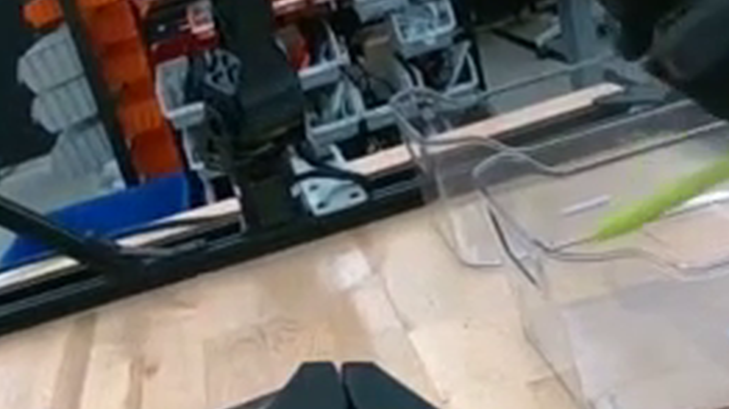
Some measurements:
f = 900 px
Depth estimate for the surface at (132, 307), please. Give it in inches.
30.0 in

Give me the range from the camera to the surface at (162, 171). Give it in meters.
2.843 m

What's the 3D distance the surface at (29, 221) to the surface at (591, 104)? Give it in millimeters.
531 mm

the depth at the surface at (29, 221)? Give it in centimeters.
75.4 cm

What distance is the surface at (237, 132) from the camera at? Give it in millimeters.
753 mm

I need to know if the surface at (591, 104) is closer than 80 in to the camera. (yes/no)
yes

